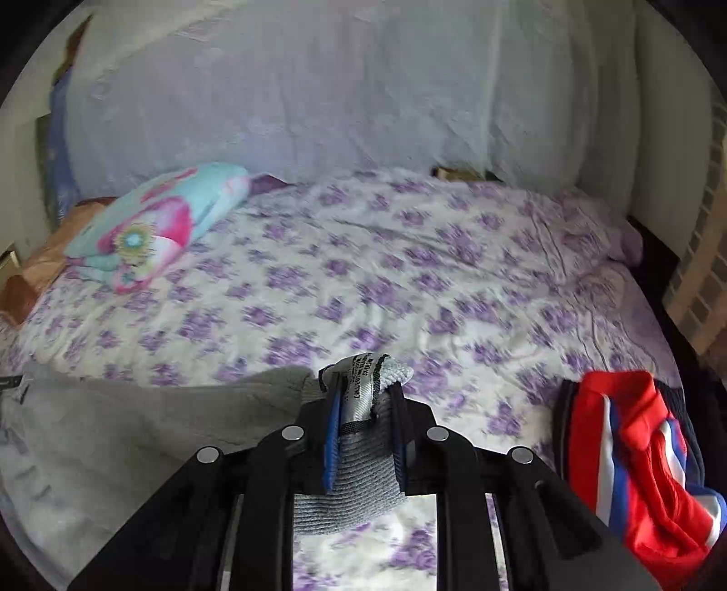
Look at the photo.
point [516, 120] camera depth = 42.6 cm
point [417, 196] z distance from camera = 53.1 cm
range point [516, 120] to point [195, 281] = 71.4 cm
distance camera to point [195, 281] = 43.3 cm
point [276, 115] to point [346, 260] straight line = 44.1 cm
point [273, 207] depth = 61.7 cm
